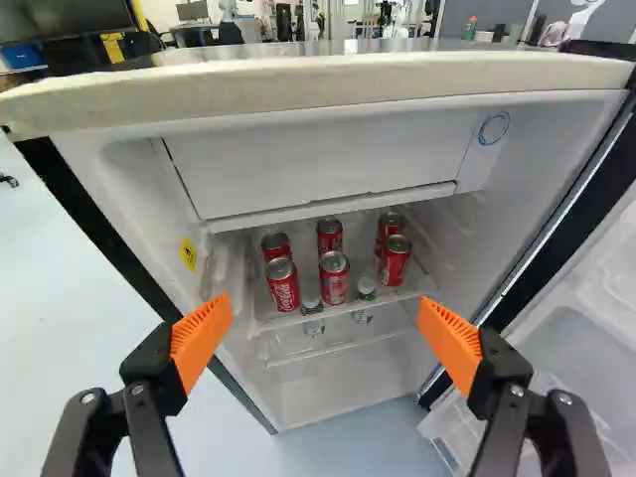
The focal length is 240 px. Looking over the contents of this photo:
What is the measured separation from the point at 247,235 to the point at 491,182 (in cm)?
48.5

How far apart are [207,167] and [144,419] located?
20.9cm

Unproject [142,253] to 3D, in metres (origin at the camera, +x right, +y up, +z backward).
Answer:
(-0.155, -0.005, -0.197)

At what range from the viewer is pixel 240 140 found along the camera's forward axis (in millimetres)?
223

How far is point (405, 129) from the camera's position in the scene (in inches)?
10.18

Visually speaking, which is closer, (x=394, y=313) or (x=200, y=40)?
(x=394, y=313)

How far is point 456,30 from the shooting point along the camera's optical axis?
230.7 centimetres

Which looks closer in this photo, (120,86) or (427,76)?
(120,86)

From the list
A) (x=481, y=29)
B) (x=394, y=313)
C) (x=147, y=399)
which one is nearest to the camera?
(x=147, y=399)

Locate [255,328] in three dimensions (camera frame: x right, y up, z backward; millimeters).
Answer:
(-136, -153, -451)

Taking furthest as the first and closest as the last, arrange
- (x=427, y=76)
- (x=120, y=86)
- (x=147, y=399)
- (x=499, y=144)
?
(x=499, y=144) > (x=427, y=76) > (x=120, y=86) > (x=147, y=399)

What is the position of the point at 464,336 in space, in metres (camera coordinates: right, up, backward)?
(0.077, -0.050, -0.133)

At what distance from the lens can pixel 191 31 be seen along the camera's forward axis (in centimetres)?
488.1

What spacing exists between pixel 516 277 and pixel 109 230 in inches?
18.32

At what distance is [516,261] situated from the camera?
327 mm

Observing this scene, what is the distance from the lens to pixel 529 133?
268 millimetres

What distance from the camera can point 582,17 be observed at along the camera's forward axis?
1638 mm

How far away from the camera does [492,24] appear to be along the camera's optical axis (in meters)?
2.13

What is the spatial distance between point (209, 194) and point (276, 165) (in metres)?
0.08

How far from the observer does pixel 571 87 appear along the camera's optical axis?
0.18 meters

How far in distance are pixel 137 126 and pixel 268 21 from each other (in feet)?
26.94

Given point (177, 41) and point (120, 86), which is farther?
point (177, 41)

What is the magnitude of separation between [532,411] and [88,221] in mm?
293
